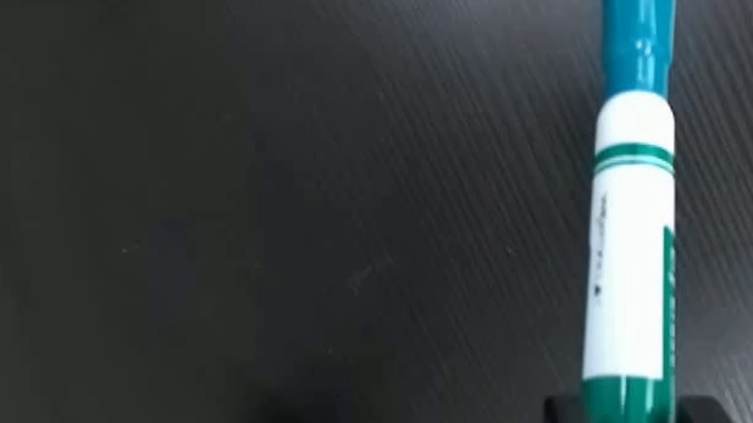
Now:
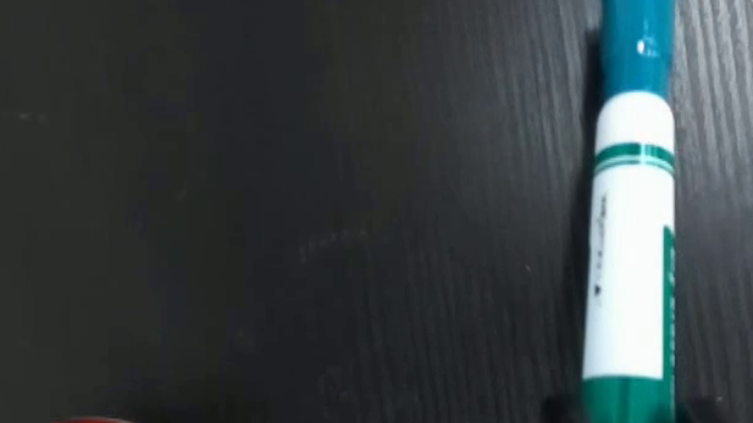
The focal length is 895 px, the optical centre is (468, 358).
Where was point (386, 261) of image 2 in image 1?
[410, 274]
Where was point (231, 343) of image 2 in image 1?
[324, 359]
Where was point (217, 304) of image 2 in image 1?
[306, 336]
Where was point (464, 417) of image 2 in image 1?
[496, 360]
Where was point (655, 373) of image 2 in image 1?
moved
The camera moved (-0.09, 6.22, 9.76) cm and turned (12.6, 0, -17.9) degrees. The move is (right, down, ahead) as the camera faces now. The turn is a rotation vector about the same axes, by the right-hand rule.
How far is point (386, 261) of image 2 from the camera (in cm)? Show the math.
Match in image 1: (410, 274)
Lens distortion: small
With the camera's turn undone = (410, 274) rotated by (-12.6, 0, 17.9) degrees = (408, 455)
Parallax in y = 455 - 261 = 194 px
Pixels from centre = 455 - 358 = 97 px
Depth = (focal length * move down - pixels from centre * move ahead) / parallax = (895 * 6.22 - 97 * 9.76) / 194 = (5566.9 - 946.72) / 194 = 4620.18 / 194 = 23.8 cm
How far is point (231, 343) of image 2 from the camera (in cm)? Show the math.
Match in image 1: (324, 359)
Lens distortion: small
With the camera's turn undone = (324, 359) rotated by (-12.6, 0, 17.9) degrees = (297, 510)
Parallax in y = 510 - 343 = 167 px
Pixels from centre = 510 - 358 = 152 px
Depth = (focal length * move down - pixels from centre * move ahead) / parallax = (895 * 6.22 - 152 * 9.76) / 167 = (5566.9 - 1483.52) / 167 = 4083.38 / 167 = 24.5 cm
